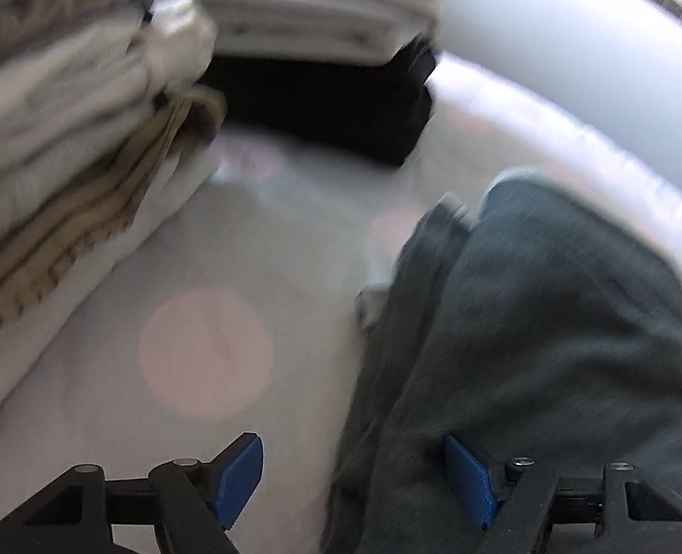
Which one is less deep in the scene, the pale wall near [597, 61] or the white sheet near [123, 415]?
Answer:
the white sheet
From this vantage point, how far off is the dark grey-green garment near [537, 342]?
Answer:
0.194 m
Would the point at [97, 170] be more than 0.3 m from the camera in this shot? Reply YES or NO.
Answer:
NO
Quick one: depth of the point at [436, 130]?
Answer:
0.511 m
